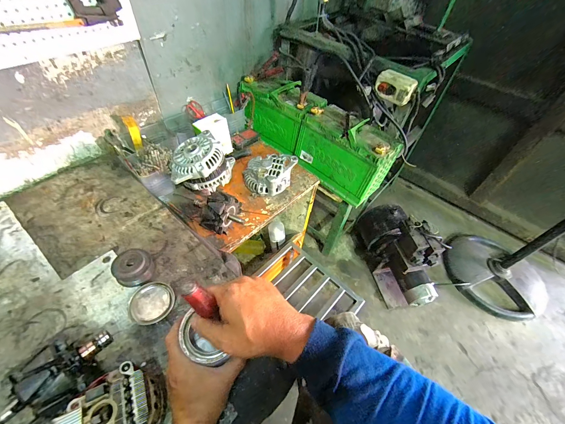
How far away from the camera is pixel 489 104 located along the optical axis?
3.539 feet

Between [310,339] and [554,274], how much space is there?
64.01 inches

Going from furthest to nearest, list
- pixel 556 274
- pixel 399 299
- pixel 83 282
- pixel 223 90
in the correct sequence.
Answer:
pixel 556 274, pixel 399 299, pixel 223 90, pixel 83 282

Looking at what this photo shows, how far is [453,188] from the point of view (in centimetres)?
141.7

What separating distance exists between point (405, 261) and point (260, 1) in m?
1.046

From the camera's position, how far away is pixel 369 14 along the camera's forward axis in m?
0.935

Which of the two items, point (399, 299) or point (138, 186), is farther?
point (399, 299)

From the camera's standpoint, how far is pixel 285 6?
3.078 ft

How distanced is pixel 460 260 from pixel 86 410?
4.542ft

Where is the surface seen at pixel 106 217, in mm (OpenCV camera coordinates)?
(-408, 13, 585)

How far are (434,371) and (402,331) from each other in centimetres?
15.9

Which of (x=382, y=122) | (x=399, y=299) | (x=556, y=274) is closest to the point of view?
(x=382, y=122)

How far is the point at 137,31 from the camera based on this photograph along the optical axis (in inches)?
25.00

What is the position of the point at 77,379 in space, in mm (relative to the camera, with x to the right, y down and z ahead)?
(-282, 230, 347)

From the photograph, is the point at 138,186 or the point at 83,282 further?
the point at 138,186

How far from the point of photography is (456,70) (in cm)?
105.9

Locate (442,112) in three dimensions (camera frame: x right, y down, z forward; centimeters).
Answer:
(79.1, -49.3, 125.2)

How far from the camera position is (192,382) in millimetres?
339

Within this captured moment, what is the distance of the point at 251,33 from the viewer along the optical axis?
88.6cm

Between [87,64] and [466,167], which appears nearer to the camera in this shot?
[87,64]

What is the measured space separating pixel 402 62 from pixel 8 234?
108.1cm

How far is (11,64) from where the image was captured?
19.53 inches

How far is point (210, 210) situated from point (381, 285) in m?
0.872
